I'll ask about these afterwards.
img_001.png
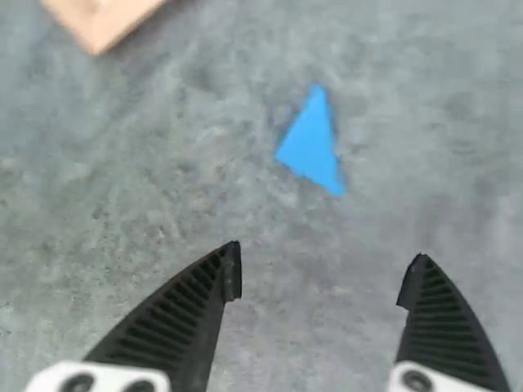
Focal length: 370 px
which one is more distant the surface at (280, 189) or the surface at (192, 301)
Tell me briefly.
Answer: The surface at (280, 189) is the farther one.
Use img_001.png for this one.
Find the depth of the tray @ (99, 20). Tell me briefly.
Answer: Roughly 133 millimeters from the viewpoint.
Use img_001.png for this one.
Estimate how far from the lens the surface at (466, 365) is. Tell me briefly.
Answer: Its depth is about 79 millimeters.
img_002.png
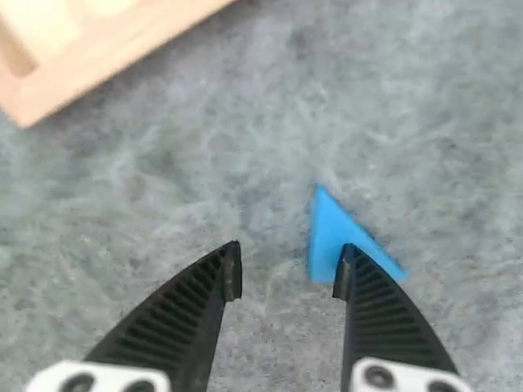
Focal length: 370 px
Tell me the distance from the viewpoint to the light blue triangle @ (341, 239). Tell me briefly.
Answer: Depth: 131 millimeters.
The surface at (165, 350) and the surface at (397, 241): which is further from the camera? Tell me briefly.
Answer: the surface at (397, 241)
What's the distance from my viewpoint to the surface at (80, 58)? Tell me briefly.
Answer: It's roughly 100 millimeters from the lens.
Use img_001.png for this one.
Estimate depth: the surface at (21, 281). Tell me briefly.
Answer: It's roughly 188 millimeters from the lens.
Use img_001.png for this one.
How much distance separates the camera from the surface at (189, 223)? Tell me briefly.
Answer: About 182 millimeters from the camera.
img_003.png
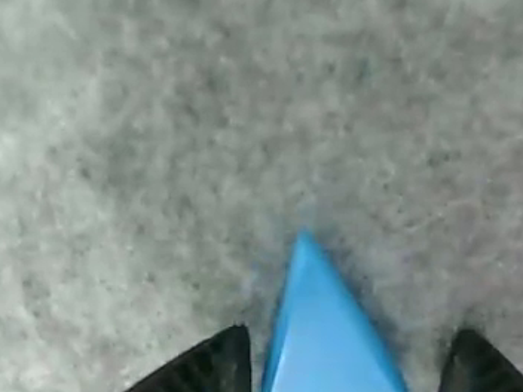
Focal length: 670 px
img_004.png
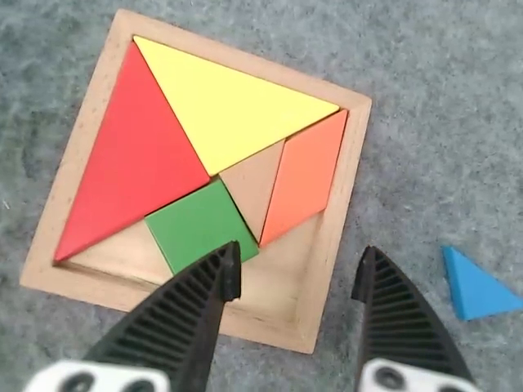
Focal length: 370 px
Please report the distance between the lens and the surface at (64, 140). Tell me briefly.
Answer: 172 millimeters from the camera.
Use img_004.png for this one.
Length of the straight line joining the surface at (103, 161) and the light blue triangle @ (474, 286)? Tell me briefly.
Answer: It comes to 180 millimeters.
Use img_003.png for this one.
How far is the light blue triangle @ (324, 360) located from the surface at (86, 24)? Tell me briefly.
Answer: That's roughly 67 millimeters.
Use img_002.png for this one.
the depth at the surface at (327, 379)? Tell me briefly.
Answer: Depth: 169 millimeters.
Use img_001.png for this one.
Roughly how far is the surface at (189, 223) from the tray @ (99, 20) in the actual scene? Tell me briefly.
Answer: 94 millimeters
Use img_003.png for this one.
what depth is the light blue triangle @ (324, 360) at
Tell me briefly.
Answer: 113 millimeters, roughly.
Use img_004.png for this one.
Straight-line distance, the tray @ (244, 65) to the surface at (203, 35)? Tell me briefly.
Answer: My estimate is 27 millimeters.
